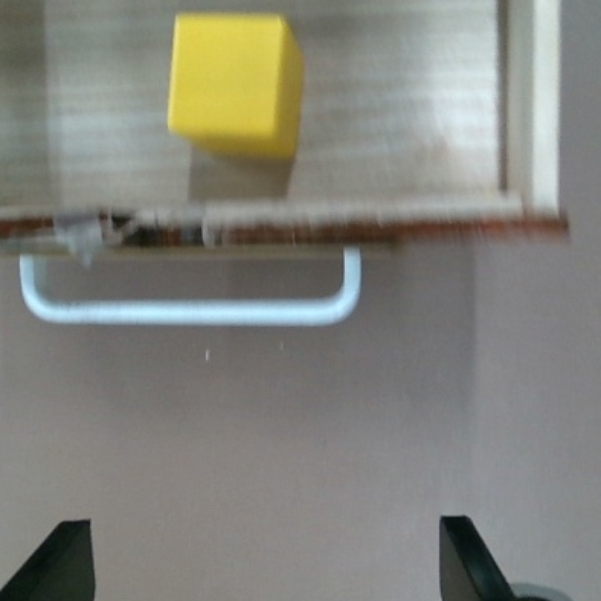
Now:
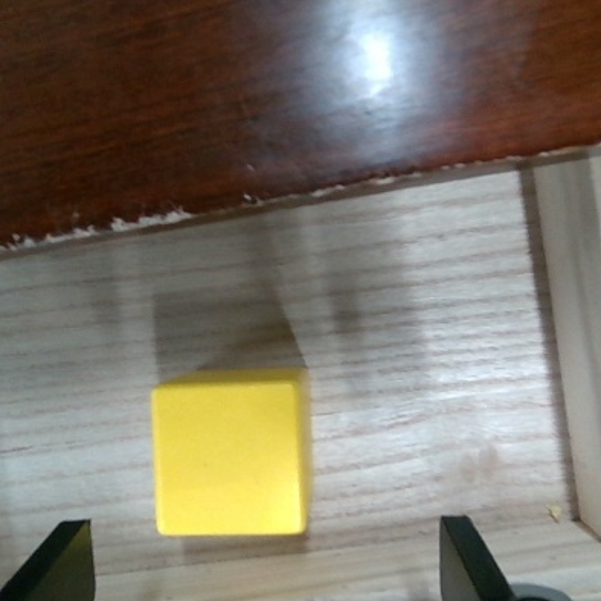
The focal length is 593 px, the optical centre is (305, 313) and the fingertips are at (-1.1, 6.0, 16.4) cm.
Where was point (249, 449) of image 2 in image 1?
[242, 65]
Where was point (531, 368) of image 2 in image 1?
[484, 76]
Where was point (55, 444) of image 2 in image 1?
[101, 108]
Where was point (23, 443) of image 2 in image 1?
[77, 104]
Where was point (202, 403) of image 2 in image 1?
[211, 29]
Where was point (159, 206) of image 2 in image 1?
out of view
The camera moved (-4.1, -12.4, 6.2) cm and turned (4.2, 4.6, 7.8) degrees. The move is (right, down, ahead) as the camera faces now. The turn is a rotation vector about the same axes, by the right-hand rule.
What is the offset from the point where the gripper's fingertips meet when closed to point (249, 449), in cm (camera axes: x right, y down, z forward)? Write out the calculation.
Same point in image 1: (242, 65)
Lens distortion: small
With the camera's turn undone = (242, 65) rotated by (-4.2, -4.6, -7.8) degrees = (166, 125)
Parallax in y = 125 - 449 = -324 px
Pixels from centre = 125 - 313 = -188 px
Depth = (focal length * move down - pixels from centre * move ahead) / parallax = (593 * (-12.4) - (-188) * 6.2) / (-324) = (-7353.2 - (-1165.6)) / (-324) = -6187.6 / (-324) = 19.1 cm
Right of the camera = (x - centre x) * depth / focal length = (249 - 305) * 19.1 / 593 = -1.8 cm
Down from the camera = (y - centre y) * depth / focal length = (449 - 313) * 19.1 / 593 = 4.4 cm
Offset = (right, down, depth) - fingertips = (-1.8, 4.4, 19.1) - (-1.1, 6.0, 16.4) = (-0.7, -1.6, 2.7) cm
Between the fingers? no
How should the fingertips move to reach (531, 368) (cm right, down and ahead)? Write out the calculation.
Same point in image 1: (484, 76)
Lens distortion: small
With the camera's turn undone = (484, 76) rotated by (-4.2, -4.6, -7.8) degrees = (400, 111)
Parallax in y = 111 - 368 = -257 px
Pixels from centre = 111 - 313 = -202 px
Depth = (focal length * move down - pixels from centre * move ahead) / parallax = (593 * (-12.4) - (-202) * 6.2) / (-257) = (-7353.2 - (-1252.4)) / (-257) = -6100.8 / (-257) = 23.7 cm
Right of the camera = (x - centre x) * depth / focal length = (531 - 305) * 23.7 / 593 = 9.0 cm
Down from the camera = (y - centre y) * depth / focal length = (368 - 313) * 23.7 / 593 = 2.2 cm
Offset = (right, down, depth) - fingertips = (9.0, 2.2, 23.7) - (-1.1, 6.0, 16.4) = (10.1, -3.8, 7.3) cm
Between the fingers? no
